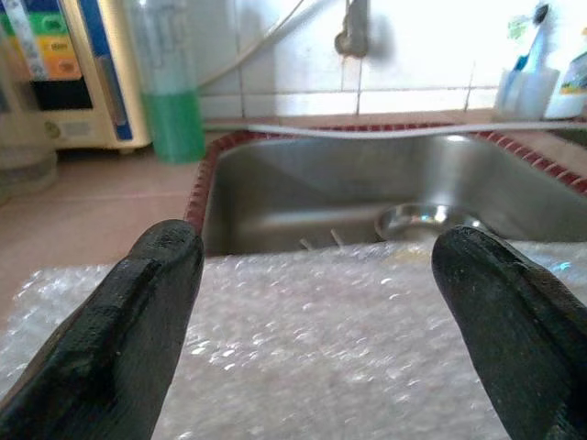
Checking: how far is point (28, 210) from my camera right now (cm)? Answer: About 35.8cm
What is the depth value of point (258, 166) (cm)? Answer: About 55.3cm
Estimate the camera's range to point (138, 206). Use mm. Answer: About 360mm
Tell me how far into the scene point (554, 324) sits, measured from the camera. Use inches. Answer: About 2.4in
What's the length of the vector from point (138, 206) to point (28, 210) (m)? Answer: About 0.106m
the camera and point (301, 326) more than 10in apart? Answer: No
